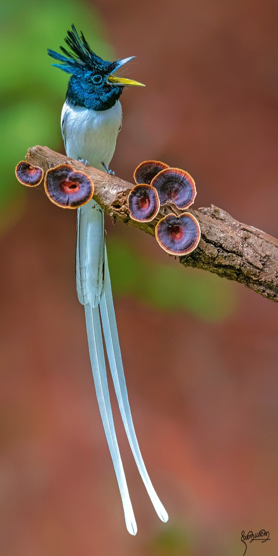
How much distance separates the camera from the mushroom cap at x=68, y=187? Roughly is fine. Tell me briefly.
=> The z-distance from the camera to the mushroom cap at x=68, y=187 is 21 inches.
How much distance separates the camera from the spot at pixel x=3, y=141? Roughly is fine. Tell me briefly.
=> The z-distance from the camera to the spot at pixel x=3, y=141 is 30 inches.
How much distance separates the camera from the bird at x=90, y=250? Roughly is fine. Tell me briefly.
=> The z-distance from the camera to the bird at x=90, y=250 is 26 inches.
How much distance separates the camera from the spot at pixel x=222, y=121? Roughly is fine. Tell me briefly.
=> The z-distance from the camera to the spot at pixel x=222, y=121 is 34 inches.
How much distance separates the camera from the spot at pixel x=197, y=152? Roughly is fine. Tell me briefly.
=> The z-distance from the camera to the spot at pixel x=197, y=152 is 33 inches.
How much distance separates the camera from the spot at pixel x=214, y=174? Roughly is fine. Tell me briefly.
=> The z-distance from the camera to the spot at pixel x=214, y=174 is 34 inches.
